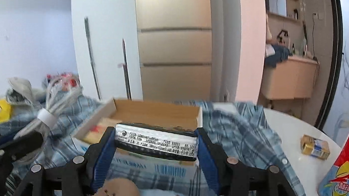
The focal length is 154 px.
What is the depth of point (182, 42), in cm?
100.8
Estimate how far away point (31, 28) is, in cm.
201.7
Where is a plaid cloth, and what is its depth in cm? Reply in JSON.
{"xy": [241, 131], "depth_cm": 26.3}
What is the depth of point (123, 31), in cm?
153.1
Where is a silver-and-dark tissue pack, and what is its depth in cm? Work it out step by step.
Pixel: (156, 141)
Endpoints: (154, 158), (158, 127)
Size in pixels = √((158 − 154)² + (158 − 127)²) = 31 px
Physical size ≈ 2.3 cm
Depth = focal length × physical size ÷ size in pixels = 154 × 2.3 ÷ 31 = 11.4 cm
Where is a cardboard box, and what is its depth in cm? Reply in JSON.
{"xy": [156, 107], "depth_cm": 39.2}
